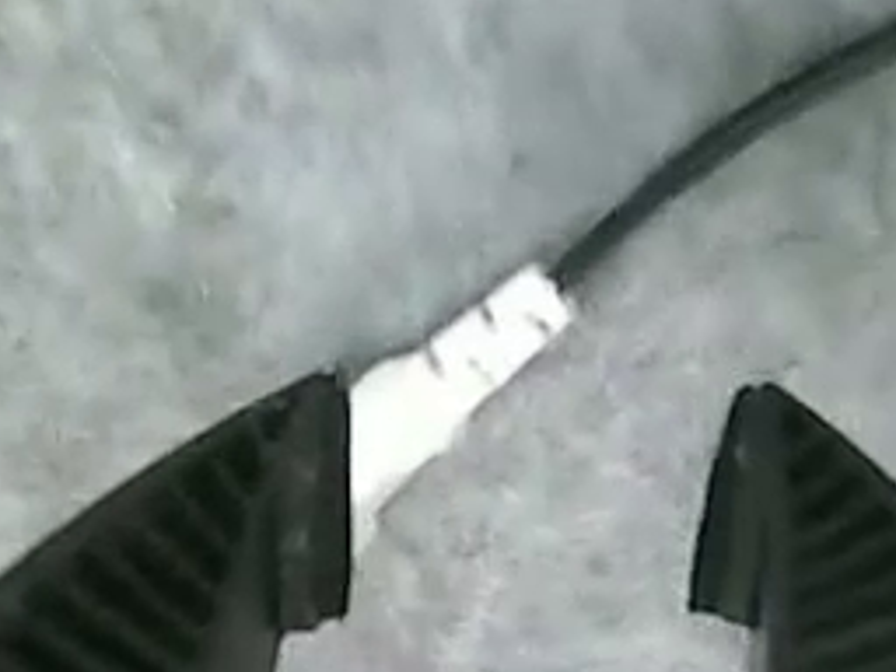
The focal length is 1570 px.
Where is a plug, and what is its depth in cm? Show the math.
Position in the image: (456, 355)
Edges: (387, 358), (462, 426)
Size in the image = sqrt((462 - 387)^2 + (426 - 358)^2) = 101 px
Real size ≈ 1.1 cm
Distance = focal length * real size / size in the image = 1570 * 1.1 / 101 = 17.1 cm
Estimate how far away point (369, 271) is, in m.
0.168
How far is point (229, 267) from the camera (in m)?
0.168
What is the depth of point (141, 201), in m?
0.165
